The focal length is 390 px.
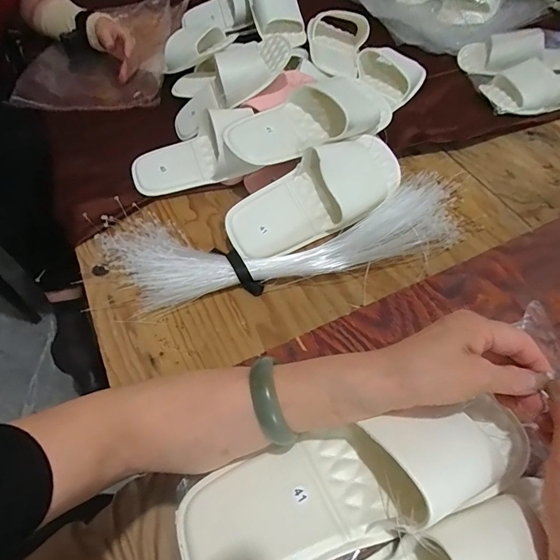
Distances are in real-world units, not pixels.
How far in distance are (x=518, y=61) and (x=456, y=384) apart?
2.527 feet

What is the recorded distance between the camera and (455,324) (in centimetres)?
27.7

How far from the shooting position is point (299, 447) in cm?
31.9

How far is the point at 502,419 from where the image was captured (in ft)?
1.076

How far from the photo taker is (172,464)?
0.298 meters

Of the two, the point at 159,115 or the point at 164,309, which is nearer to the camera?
the point at 164,309

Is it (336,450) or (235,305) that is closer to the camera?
(336,450)

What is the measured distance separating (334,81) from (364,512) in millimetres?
579

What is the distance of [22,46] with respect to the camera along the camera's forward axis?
33.07 inches

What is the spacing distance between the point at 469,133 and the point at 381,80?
20.5cm

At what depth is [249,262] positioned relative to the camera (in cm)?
48.5

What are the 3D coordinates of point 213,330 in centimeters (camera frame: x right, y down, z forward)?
(-7.7, 5.9, 45.5)

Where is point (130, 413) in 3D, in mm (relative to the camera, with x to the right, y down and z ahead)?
(-108, 97, 285)

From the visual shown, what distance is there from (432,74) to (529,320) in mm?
619

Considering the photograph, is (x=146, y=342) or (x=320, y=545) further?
(x=146, y=342)

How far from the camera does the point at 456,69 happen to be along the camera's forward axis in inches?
31.00

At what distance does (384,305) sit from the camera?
1.342ft

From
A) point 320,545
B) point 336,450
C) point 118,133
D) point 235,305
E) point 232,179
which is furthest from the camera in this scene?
point 118,133

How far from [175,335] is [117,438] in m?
0.173

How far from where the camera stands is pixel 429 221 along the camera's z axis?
1.712 feet

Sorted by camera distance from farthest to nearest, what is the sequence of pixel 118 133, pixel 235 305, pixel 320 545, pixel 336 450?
1. pixel 118 133
2. pixel 235 305
3. pixel 336 450
4. pixel 320 545

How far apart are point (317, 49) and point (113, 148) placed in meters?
0.427

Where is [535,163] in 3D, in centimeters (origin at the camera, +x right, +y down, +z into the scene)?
(40.8, -18.6, 62.8)
